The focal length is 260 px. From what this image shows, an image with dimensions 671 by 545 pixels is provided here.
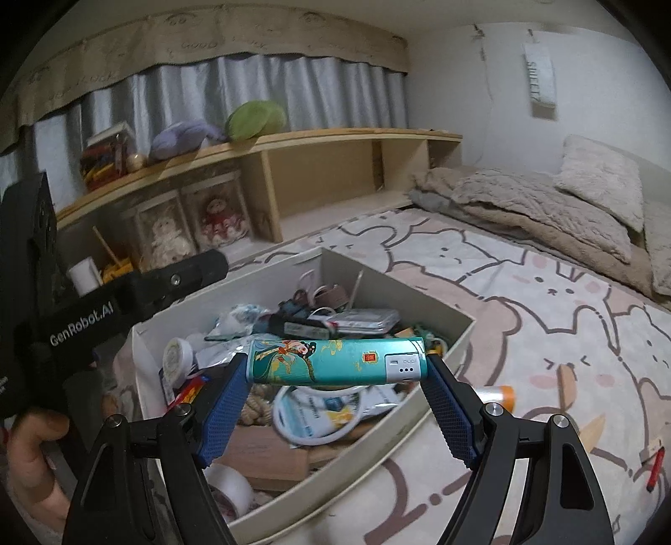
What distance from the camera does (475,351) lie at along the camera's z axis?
34.7cm

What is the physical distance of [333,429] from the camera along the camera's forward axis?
0.587 feet

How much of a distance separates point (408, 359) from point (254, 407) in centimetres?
15.5

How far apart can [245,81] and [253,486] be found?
3.421 feet

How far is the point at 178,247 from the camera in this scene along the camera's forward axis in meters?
0.562

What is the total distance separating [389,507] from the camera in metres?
0.174

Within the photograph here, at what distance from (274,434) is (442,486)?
0.567ft

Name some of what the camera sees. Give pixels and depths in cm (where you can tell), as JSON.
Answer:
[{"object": "red pen", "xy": [654, 469]}, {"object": "orange cap", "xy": [509, 398], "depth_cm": 22.5}, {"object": "teal lighter", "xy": [336, 360], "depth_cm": 10.7}, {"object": "bear-print mat", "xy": [546, 319], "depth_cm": 36.8}, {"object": "round tin", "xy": [178, 355], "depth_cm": 24.1}]

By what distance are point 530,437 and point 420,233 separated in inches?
28.48

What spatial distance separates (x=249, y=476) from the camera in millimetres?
134

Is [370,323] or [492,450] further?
[370,323]

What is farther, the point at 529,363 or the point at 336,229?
the point at 336,229

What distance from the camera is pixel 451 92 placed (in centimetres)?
93.3

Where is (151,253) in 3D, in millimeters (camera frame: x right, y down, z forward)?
(-465, -87, 518)

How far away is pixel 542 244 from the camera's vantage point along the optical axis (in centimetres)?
59.5

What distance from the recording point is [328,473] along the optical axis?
13.5 cm

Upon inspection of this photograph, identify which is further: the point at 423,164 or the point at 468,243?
the point at 423,164

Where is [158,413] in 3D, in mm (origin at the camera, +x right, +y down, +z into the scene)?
(-175, 121, 185)
